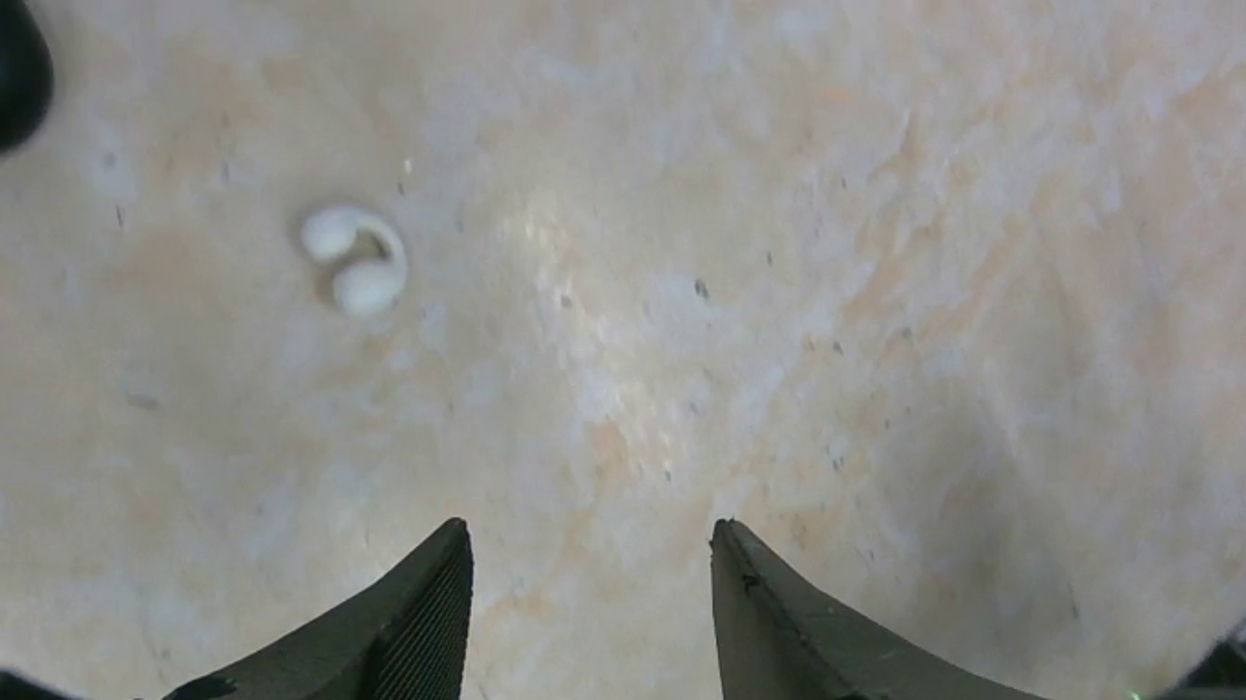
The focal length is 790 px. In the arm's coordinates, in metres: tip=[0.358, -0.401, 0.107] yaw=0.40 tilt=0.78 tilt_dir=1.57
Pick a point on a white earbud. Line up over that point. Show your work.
White earbud: pixel (368, 284)
Where the gripper would land: (484, 459)
Offset right in the picture ≈ -0.031 m
Offset up in the picture ≈ 0.050 m
Picture right, in the arm's axes = (cos(yaw), sin(yaw)) = (cos(0.40), sin(0.40)) = (0.921, 0.389)
Picture up, in the arm's axes = (-sin(yaw), cos(yaw)) = (-0.389, 0.921)
Move = offset right × picture right + offset up × picture up = -0.031 × (0.921, 0.389) + 0.050 × (-0.389, 0.921) = (-0.048, 0.034) m
Target = tip + move = (0.358, -0.401) + (-0.048, 0.034) = (0.310, -0.367) m
Distance to move = √((-0.048)² + 0.034²) = 0.059 m
Lined up before moving (within 0.02 m)? 0.059 ≥ 0.02, so no
